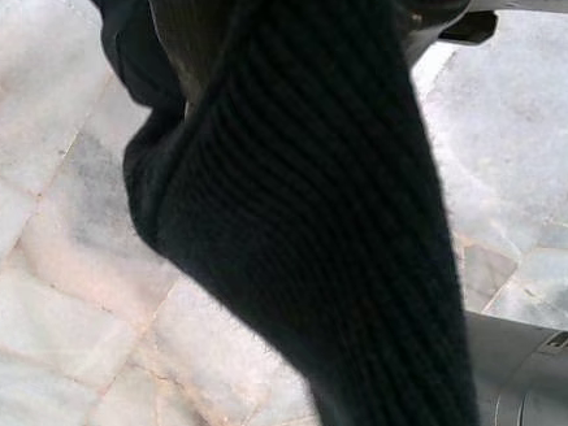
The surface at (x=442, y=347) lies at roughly 0.07 m from the camera.
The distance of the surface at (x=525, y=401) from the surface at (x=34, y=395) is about 0.82 m.
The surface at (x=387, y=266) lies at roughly 0.08 m from the camera.
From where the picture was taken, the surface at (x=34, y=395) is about 0.85 m away.
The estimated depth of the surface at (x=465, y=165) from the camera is 0.81 m.
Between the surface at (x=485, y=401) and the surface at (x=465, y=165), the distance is 0.58 m.
